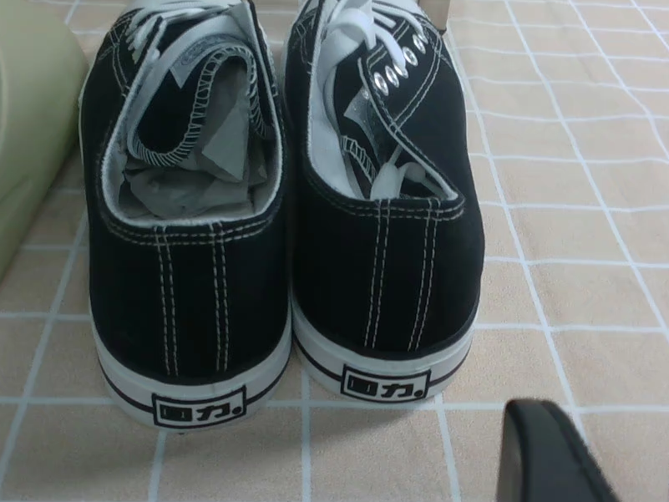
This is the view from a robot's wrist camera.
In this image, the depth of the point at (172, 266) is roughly 22.0 cm.
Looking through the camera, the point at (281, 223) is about 24.0 cm away.
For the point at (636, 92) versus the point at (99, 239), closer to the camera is the point at (99, 239).
